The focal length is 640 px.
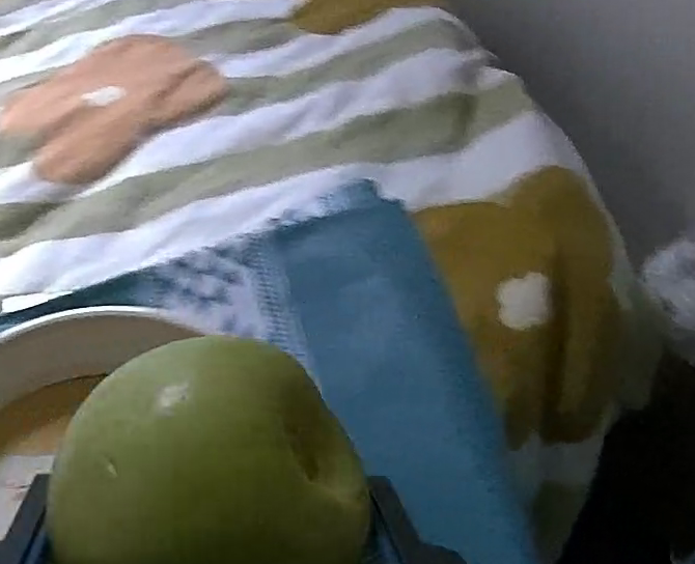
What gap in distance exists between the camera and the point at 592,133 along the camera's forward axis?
2.844 feet

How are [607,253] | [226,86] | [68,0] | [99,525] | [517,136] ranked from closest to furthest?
1. [99,525]
2. [607,253]
3. [517,136]
4. [226,86]
5. [68,0]

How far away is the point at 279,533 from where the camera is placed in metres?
0.081

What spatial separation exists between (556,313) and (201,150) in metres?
0.402

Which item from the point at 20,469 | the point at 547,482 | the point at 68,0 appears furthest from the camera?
the point at 68,0

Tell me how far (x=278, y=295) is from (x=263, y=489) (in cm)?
22.3

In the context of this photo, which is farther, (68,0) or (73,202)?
(68,0)

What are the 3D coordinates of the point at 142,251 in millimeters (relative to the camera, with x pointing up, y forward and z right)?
(31, 585, -194)

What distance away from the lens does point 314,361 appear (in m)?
0.280

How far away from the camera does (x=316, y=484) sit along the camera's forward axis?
0.290 ft

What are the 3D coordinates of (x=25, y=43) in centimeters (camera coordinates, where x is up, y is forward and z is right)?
(37.7, 82.8, -46.9)

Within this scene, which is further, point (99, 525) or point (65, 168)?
point (65, 168)

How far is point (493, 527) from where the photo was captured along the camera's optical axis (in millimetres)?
228

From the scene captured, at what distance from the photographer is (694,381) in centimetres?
66.0

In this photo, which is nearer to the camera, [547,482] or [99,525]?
[99,525]

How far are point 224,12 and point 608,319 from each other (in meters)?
0.648

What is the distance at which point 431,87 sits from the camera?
67.7 cm

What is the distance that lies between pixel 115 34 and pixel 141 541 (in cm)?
88.7

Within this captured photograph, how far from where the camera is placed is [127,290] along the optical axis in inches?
12.25

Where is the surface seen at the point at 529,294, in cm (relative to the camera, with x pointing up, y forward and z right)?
(-0.9, 52.1, 15.4)

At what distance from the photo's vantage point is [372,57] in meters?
0.729

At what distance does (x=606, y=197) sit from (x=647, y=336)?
0.326m

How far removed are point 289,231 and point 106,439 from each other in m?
0.246
